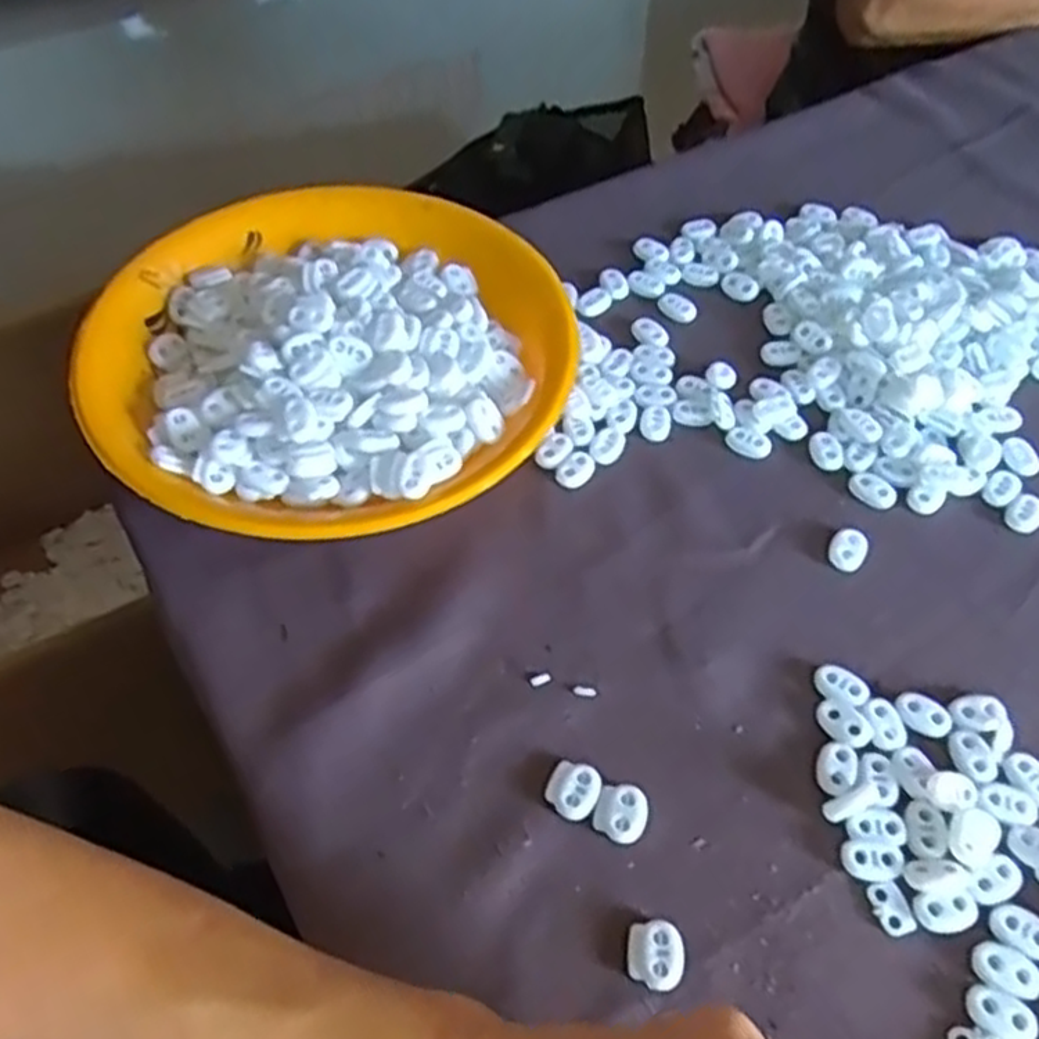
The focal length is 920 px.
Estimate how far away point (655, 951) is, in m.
0.325
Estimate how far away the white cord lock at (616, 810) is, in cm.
35.8
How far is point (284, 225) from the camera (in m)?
0.437
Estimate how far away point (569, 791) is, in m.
0.360
